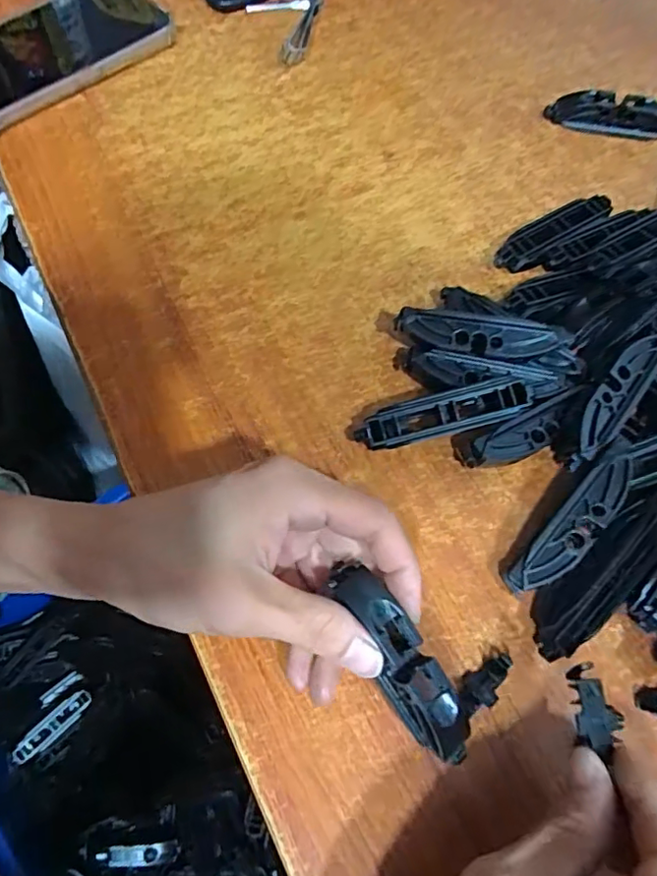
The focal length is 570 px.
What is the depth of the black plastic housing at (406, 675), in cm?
20.2
